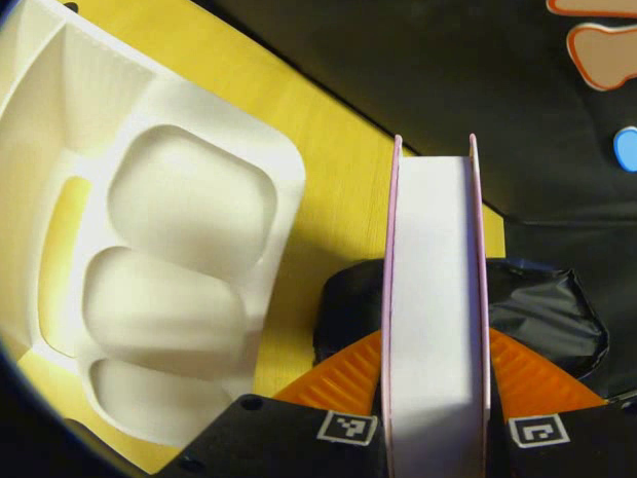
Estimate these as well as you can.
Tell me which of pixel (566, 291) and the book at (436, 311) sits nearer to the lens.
The book at (436, 311).
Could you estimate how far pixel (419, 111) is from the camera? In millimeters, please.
422 millimeters.
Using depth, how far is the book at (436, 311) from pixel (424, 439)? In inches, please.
2 inches.
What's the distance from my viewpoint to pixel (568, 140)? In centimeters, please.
38 centimeters.
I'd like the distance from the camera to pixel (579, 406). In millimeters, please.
59 millimeters.
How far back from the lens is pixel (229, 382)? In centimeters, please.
17 centimeters.
